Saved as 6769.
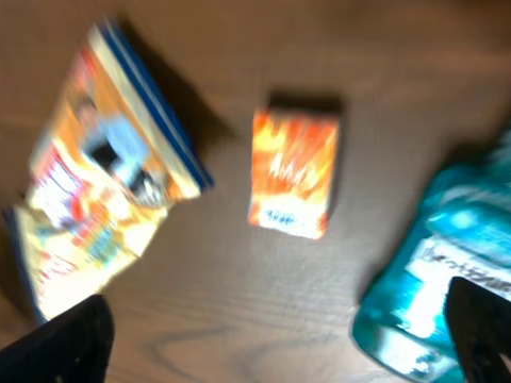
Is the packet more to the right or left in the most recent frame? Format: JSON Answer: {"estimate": "left"}
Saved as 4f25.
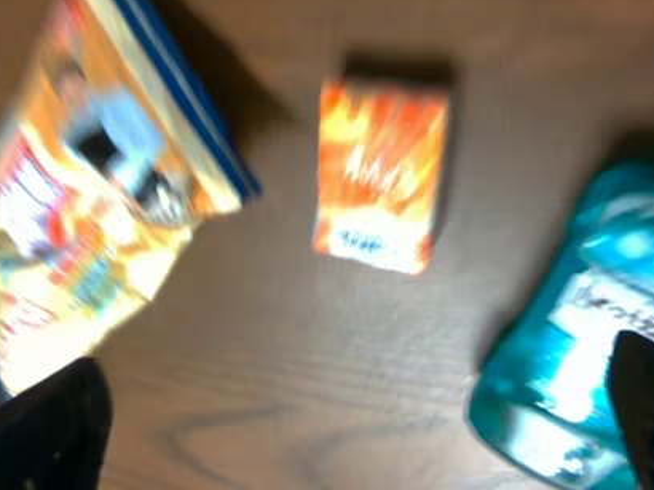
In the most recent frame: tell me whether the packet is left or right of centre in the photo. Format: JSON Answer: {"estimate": "left"}
